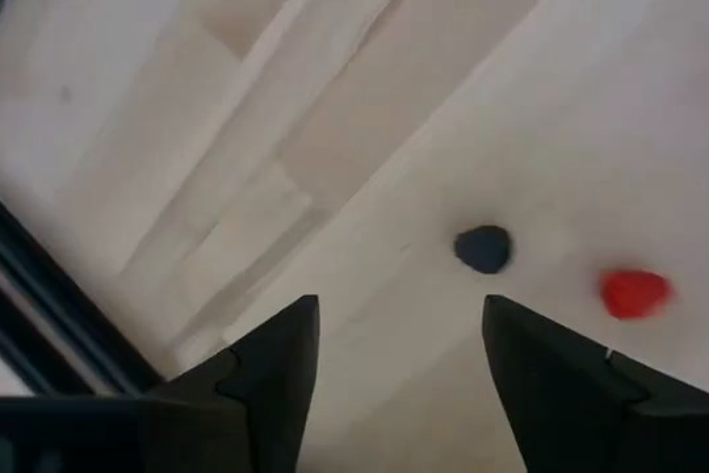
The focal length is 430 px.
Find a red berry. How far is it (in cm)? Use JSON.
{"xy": [634, 292], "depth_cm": 19.9}
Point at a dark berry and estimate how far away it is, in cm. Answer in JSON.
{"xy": [483, 248], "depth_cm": 21.2}
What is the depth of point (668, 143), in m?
0.19
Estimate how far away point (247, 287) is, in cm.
25.2
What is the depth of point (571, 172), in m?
0.20
